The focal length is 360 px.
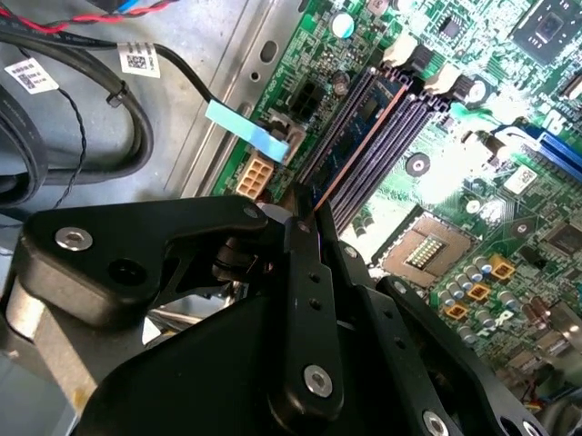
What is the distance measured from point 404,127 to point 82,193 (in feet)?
0.543

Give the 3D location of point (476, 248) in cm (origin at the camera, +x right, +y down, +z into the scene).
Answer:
(10.5, 1.8, 20.1)

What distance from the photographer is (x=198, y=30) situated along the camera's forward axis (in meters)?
0.153

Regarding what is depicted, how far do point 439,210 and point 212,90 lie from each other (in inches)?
5.05

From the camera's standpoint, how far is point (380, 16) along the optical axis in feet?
0.456

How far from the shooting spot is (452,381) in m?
0.091

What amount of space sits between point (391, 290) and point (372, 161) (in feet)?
0.234

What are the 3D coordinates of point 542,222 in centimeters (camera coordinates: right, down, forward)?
(13.7, 0.3, 19.4)

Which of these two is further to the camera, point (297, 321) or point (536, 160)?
point (536, 160)

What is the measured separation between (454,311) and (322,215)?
0.431 ft

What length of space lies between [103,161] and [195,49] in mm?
73

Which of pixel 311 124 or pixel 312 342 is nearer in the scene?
pixel 312 342

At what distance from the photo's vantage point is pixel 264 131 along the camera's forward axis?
14.2 centimetres

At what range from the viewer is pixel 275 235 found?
0.377 ft

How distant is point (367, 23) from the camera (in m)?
0.140

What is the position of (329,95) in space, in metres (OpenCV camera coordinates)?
(0.017, -0.052, 0.152)

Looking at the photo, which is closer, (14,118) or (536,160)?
(14,118)

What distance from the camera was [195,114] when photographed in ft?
0.561

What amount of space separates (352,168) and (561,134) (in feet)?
0.329

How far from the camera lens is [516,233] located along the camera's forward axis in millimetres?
197

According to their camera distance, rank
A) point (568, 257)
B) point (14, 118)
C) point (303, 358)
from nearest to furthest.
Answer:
point (303, 358)
point (14, 118)
point (568, 257)

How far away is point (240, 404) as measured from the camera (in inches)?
2.36

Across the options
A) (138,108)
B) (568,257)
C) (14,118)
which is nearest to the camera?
(14,118)
